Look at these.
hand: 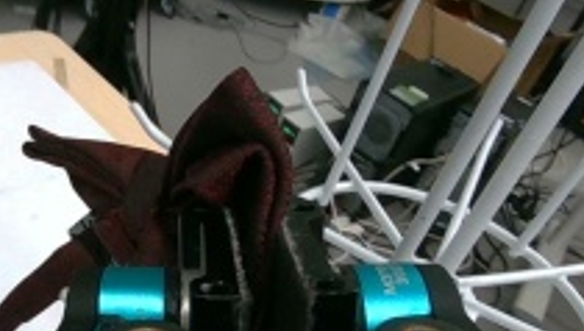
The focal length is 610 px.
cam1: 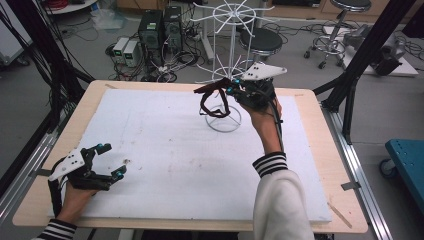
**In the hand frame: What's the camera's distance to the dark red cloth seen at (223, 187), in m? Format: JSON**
{"result_m": 0.12}

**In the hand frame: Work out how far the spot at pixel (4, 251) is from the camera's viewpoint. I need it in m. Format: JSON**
{"result_m": 0.39}

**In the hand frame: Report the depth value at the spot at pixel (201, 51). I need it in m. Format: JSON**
{"result_m": 2.43}

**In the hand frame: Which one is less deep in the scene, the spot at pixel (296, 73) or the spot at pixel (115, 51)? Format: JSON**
{"result": "spot at pixel (115, 51)"}

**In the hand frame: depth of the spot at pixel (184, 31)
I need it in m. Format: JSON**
{"result_m": 2.53}

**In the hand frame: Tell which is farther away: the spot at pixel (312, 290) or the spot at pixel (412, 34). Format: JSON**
{"result": "spot at pixel (412, 34)"}

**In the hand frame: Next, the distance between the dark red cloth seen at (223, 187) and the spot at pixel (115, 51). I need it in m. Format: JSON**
{"result_m": 1.45}

